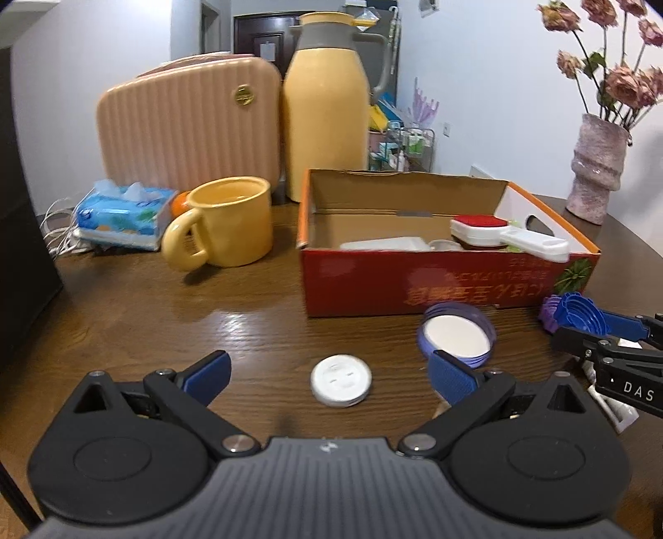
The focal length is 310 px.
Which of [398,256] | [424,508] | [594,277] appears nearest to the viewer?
[424,508]

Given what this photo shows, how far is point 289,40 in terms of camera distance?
347.1 cm

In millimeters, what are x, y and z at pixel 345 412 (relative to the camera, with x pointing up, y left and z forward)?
(-92, -10, 195)

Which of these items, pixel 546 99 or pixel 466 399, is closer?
pixel 466 399

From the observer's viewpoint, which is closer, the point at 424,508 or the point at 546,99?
the point at 424,508

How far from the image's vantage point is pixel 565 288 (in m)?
0.268

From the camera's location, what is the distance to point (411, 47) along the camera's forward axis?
6.550ft

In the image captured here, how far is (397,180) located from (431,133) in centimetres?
173.5

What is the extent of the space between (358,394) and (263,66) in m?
0.417

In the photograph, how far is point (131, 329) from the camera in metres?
0.249

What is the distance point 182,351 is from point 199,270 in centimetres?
12.4

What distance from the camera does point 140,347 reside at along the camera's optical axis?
0.232 meters

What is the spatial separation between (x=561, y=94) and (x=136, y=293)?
50.33 inches

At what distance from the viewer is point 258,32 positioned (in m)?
3.347

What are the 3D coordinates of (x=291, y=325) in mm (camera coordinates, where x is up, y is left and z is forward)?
(-42, 33, 264)

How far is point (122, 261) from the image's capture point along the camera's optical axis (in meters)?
0.345

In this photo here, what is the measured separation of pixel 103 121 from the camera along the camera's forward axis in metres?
0.342

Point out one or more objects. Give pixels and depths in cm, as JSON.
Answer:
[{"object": "white brush", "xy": [497, 236], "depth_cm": 28.8}, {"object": "white disc", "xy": [341, 379], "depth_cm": 20.7}]
